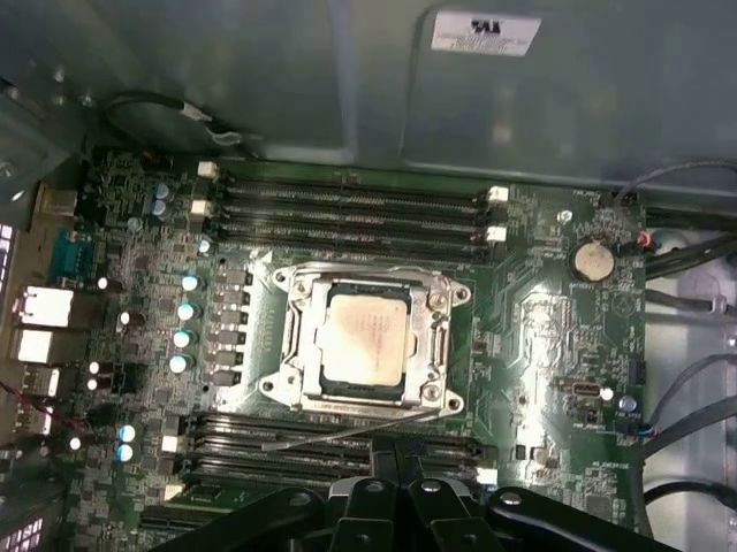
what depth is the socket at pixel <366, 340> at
22.8 centimeters

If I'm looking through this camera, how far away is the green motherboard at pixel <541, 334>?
23.7 centimeters

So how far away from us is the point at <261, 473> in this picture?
22.6 centimeters

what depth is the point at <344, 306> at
23.1 centimeters

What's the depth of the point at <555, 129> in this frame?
19.2 centimeters

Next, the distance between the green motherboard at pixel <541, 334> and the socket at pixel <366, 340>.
9.1 centimeters

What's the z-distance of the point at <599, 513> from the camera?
22.5 centimeters

